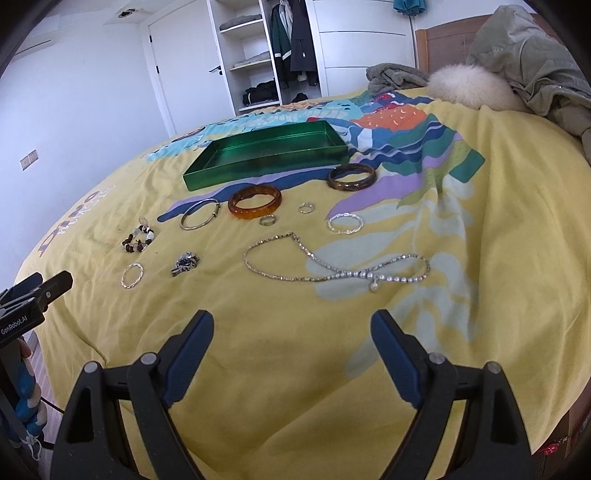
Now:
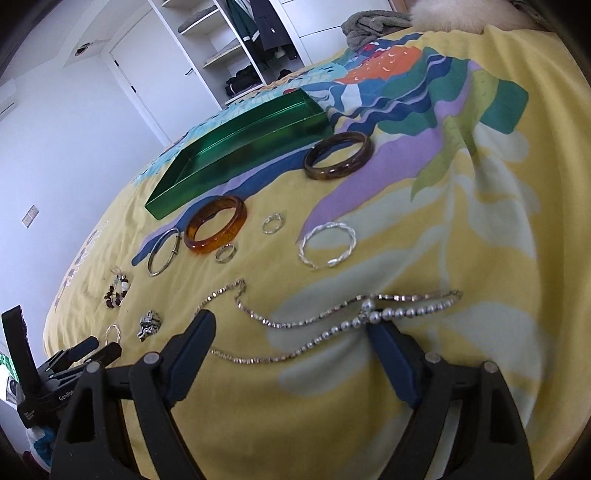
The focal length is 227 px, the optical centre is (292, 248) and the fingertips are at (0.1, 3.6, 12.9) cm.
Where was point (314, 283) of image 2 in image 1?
[337, 240]
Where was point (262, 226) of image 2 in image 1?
[298, 208]
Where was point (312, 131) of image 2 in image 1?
[332, 156]
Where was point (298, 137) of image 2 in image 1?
[320, 158]
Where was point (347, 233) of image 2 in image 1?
[357, 219]
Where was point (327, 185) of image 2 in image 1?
[344, 193]
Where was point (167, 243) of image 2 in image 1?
[203, 209]
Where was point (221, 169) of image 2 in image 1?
[253, 166]
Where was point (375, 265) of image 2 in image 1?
[373, 237]
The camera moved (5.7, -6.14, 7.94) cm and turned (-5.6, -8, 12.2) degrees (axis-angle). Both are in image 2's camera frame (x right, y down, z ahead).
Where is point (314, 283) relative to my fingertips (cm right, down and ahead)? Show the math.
Same point in image 1: (337, 240)
Lens distortion: small
With the camera's turn undone = (337, 240) rotated by (5.6, 8, -12.2) degrees = (366, 204)
Shift in y = 204 − 283 = -79 px
Pixels from centre = 204 − 248 = -44 px
Depth = (focal length × move down − pixels from centre × move ahead) ÷ shift = (227 × (-6.14) − (-44) × 7.94) ÷ (-79) = (-1393.78 − (-349.36)) ÷ (-79) = -1044.42 ÷ (-79) = 13.2 cm
Right of the camera = (x − centre x) × depth ÷ focal length = (314 − 292) × 13.2 ÷ 227 = 1.3 cm
Down from the camera = (y − centre y) × depth ÷ focal length = (283 − 248) × 13.2 ÷ 227 = 2.0 cm
From the fingertips = (right, down, depth) − fingertips = (1.3, 2.0, 13.2) − (0.1, 3.6, 12.9) = (1.2, -1.6, 0.3) cm
Would closing now pinch that exact spot? maybe
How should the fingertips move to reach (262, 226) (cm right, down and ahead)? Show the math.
Same point in image 1: (298, 208)
Lens distortion: small
With the camera's turn undone = (298, 208) rotated by (5.6, 8, -12.2) degrees = (319, 180)
Shift in x = 319 − 262 = 57 px
Pixels from centre = 319 − 292 = 27 px
Depth = (focal length × move right − pixels from centre × move ahead) ÷ shift = (227 × 5.7 − 27 × 7.94) ÷ 57 = (1293.9 − 214.38) ÷ 57 = 1079.52 ÷ 57 = 18.9 cm
Right of the camera = (x − centre x) × depth ÷ focal length = (262 − 292) × 18.9 ÷ 227 = -2.5 cm
Down from the camera = (y − centre y) × depth ÷ focal length = (226 − 248) × 18.9 ÷ 227 = -1.8 cm
From the fingertips = (right, down, depth) − fingertips = (-2.5, -1.8, 18.9) − (0.1, 3.6, 12.9) = (-2.6, -5.4, 6.0) cm
Would closing now pinch that exact spot? no
